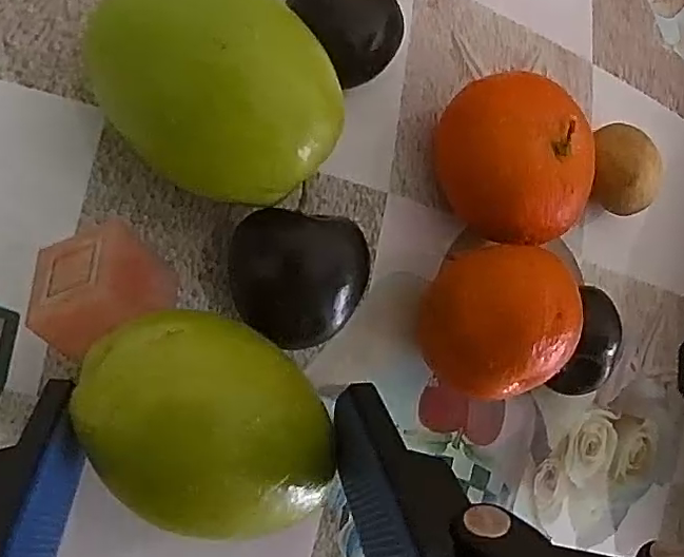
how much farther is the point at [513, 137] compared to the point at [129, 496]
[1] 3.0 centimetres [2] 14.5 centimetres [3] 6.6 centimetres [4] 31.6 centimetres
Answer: 1
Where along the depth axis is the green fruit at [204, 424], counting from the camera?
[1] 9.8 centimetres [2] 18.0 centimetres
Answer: 1
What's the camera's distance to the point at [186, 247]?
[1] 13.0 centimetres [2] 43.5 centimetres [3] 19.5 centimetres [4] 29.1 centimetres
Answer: 1
